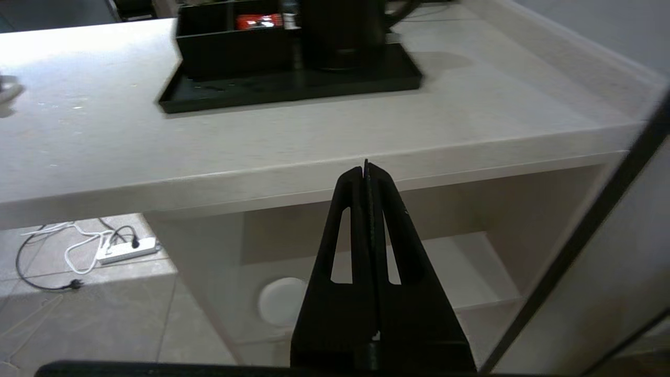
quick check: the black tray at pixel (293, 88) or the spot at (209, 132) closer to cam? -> spot at (209, 132)
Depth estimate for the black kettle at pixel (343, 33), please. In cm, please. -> 46.1
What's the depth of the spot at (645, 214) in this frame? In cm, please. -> 42.8
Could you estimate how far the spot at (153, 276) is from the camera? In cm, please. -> 123.9
